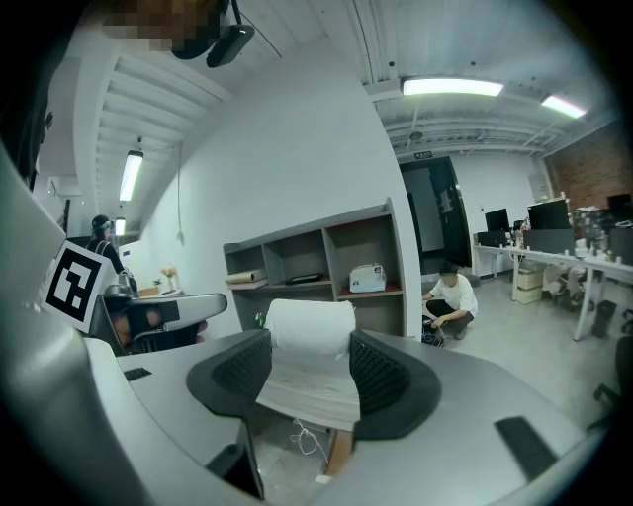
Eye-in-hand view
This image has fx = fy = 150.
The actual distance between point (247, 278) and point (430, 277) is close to 324 centimetres.
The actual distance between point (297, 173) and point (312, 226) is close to 29 centimetres.
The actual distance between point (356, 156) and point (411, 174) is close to 353 centimetres.
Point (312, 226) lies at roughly 67 centimetres from the camera.
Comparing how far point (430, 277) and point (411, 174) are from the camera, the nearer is point (430, 277).
